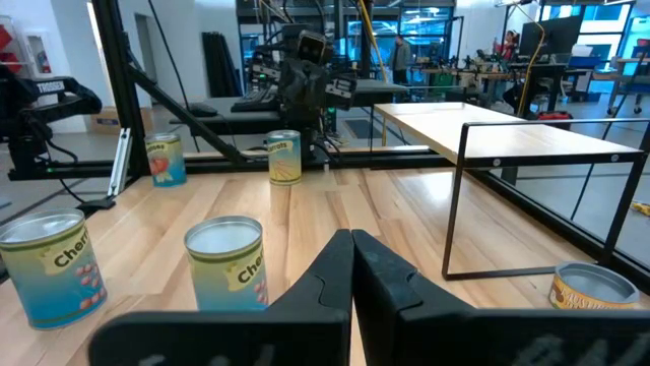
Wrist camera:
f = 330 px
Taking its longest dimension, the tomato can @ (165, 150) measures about 105 mm.
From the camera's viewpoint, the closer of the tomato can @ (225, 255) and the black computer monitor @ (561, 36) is the tomato can.
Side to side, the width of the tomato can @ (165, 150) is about 63 mm.
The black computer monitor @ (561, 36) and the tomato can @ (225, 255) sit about 4682 mm from each other.
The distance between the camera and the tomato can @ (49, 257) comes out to 294 mm.
